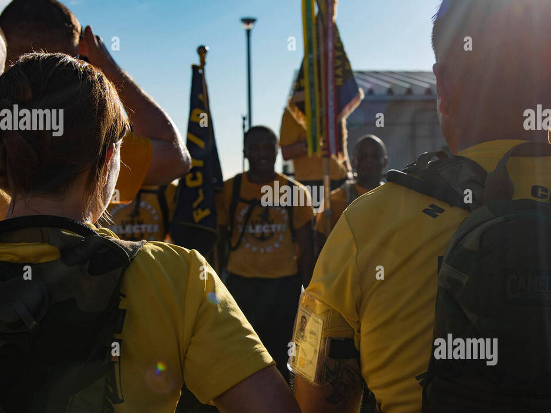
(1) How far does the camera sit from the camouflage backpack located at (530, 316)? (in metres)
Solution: Approx. 1.221 m
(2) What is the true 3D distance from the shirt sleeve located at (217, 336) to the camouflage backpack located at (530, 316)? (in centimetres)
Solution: Approx. 46.6 cm
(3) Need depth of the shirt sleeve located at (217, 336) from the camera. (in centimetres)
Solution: Approx. 125.9 cm
